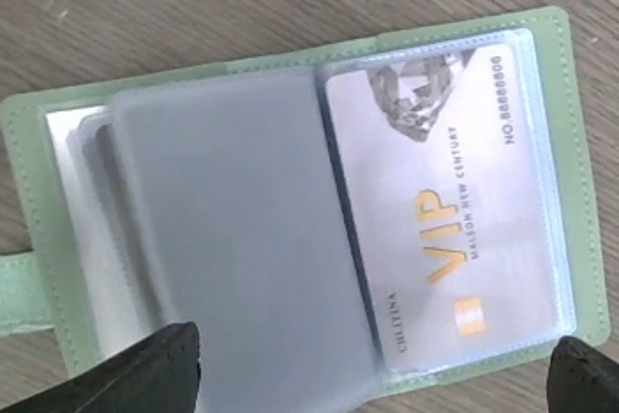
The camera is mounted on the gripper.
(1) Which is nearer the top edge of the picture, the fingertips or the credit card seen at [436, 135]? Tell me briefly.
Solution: The credit card seen at [436, 135] is nearer the top of the picture than the fingertips.
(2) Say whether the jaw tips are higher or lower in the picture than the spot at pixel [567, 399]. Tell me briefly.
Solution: The jaw tips are higher in the picture.
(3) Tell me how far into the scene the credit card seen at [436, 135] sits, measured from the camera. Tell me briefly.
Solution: The depth of the credit card is 0.20 m.
